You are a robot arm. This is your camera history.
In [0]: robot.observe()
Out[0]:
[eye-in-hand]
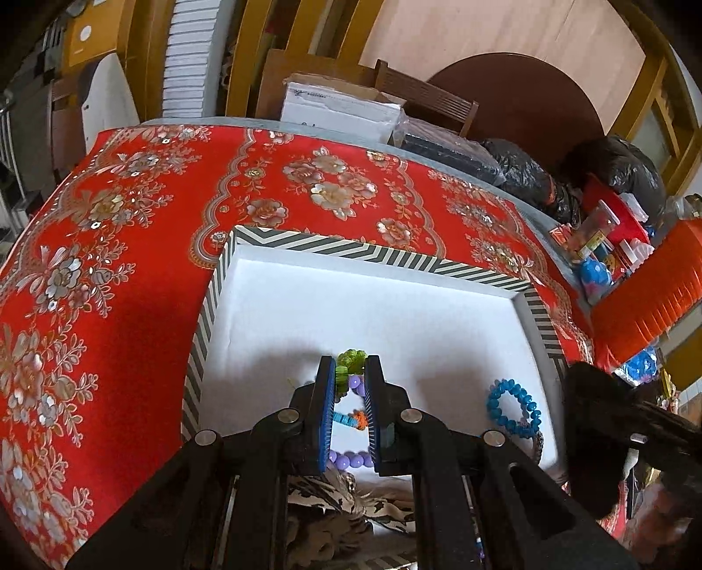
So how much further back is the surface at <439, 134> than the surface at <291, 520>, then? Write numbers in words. fifty-two centimetres
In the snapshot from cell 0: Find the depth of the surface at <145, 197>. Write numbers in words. twenty-three centimetres
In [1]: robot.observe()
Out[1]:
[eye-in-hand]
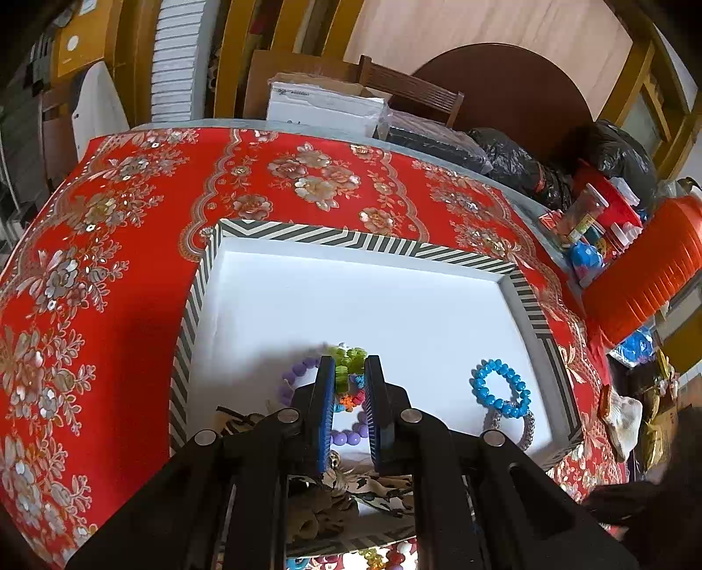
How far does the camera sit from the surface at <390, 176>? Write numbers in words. forty centimetres
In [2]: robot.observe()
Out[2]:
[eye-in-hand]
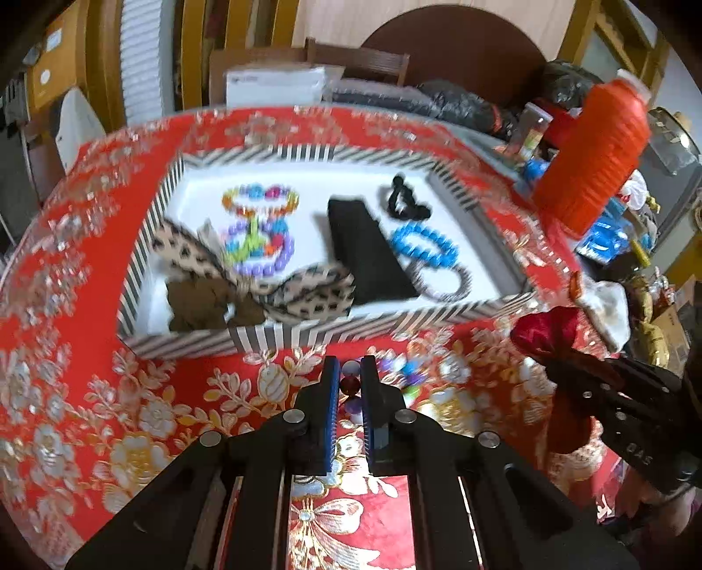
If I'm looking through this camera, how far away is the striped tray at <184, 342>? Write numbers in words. thirteen centimetres
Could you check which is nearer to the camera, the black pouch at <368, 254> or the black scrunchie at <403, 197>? the black pouch
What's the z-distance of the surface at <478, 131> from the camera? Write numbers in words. seventy-five centimetres
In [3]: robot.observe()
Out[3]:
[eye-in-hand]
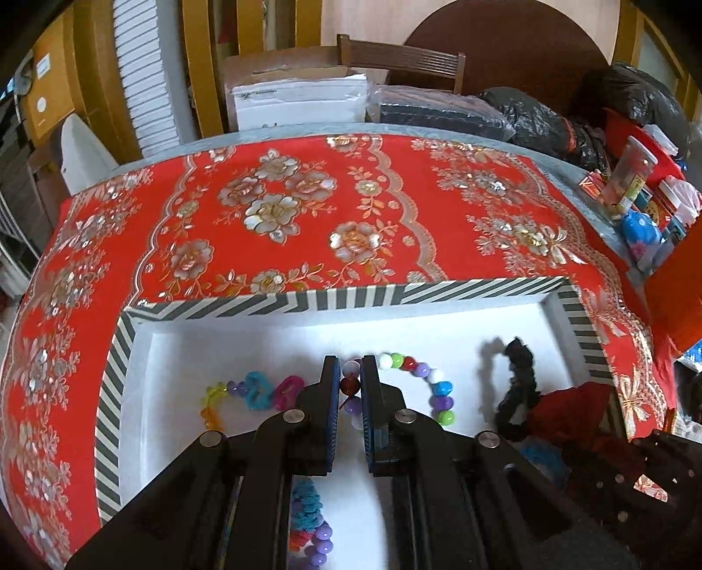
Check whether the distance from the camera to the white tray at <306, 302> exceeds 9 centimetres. yes
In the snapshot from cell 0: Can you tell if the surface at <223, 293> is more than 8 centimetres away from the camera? yes
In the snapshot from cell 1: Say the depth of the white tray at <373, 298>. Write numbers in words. twenty-four centimetres
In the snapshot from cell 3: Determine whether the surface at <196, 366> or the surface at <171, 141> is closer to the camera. the surface at <196, 366>
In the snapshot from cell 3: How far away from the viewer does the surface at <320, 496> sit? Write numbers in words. eleven centimetres
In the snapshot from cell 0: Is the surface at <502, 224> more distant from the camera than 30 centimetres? yes
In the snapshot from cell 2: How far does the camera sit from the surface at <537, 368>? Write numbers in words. twenty-one centimetres
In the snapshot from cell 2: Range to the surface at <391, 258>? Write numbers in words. twenty-one centimetres
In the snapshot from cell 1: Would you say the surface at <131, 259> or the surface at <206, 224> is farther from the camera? the surface at <206, 224>
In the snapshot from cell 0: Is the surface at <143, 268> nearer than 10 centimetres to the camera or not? no
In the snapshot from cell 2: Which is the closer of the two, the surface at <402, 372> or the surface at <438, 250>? the surface at <402, 372>
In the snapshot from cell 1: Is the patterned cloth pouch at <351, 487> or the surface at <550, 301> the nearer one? the patterned cloth pouch at <351, 487>
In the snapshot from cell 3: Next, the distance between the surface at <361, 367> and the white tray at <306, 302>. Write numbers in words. five centimetres
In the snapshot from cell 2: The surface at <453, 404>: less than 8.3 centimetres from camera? no
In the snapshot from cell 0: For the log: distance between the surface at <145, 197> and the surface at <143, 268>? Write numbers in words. eleven centimetres
